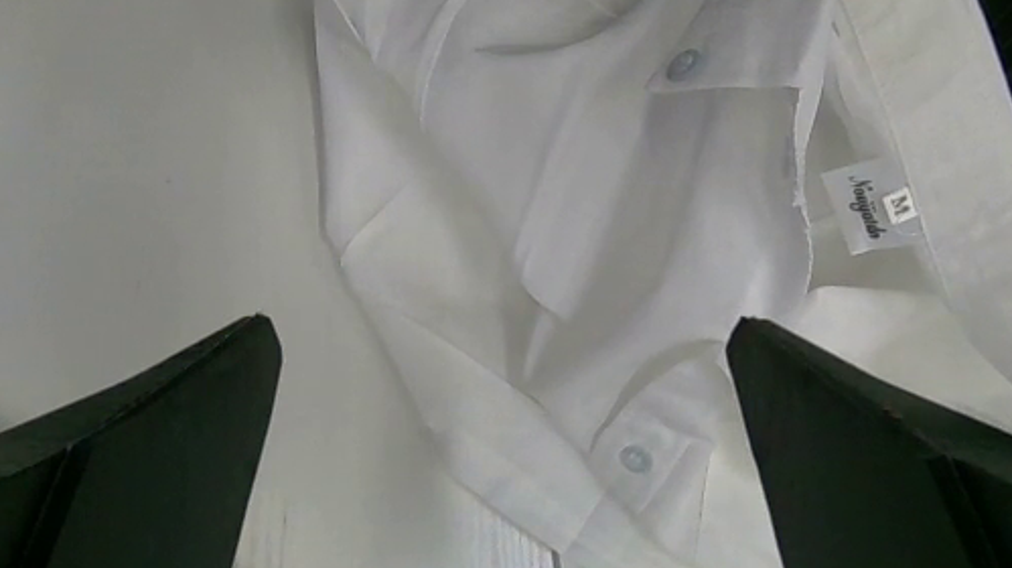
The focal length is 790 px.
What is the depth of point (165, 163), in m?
0.367
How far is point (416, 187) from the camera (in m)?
0.383
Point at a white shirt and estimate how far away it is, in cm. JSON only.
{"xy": [576, 161], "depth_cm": 28.7}
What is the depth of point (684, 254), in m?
0.262
